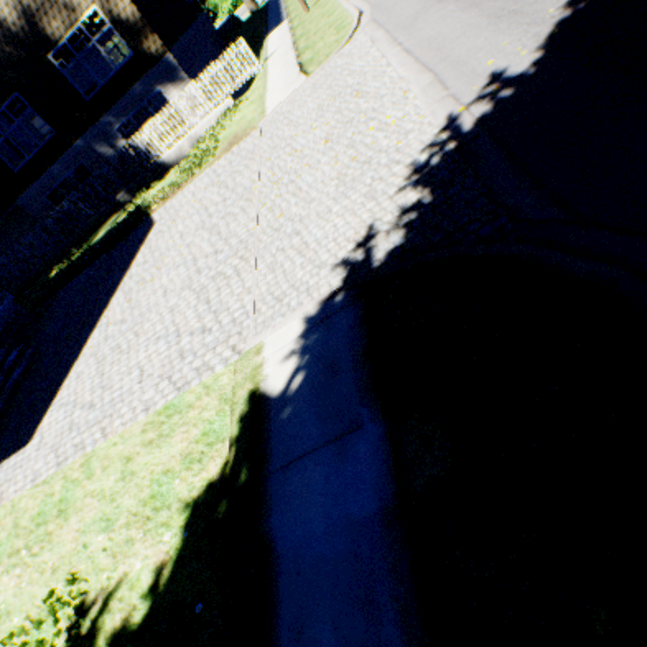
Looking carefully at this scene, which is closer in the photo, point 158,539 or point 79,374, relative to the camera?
point 158,539

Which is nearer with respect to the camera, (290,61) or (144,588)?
(144,588)

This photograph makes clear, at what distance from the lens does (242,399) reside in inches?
221

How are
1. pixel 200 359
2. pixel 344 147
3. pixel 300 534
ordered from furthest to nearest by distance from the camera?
pixel 344 147 → pixel 200 359 → pixel 300 534

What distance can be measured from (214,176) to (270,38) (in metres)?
14.0

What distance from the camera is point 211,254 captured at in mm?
9892

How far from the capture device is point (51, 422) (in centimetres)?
892

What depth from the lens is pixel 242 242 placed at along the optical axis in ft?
30.5

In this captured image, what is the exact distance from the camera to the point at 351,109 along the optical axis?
1042 centimetres

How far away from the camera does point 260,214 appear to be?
9698mm

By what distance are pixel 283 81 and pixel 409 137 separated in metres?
9.68

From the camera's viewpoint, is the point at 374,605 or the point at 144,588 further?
the point at 144,588

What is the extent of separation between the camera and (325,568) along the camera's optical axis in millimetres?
3485

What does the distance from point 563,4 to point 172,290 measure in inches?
288

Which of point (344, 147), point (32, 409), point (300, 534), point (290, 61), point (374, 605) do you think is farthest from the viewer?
point (290, 61)

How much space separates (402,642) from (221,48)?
1422 inches

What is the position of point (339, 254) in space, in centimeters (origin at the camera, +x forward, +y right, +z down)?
(668, 17, -82)

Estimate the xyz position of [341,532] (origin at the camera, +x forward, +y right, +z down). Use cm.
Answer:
(363, 12, 150)

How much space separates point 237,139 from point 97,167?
12.3 metres

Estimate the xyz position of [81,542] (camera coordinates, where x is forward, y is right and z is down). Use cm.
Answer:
(567, -284, 256)

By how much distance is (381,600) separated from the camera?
3108mm

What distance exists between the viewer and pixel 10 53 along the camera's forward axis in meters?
21.7

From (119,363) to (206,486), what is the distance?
464 centimetres
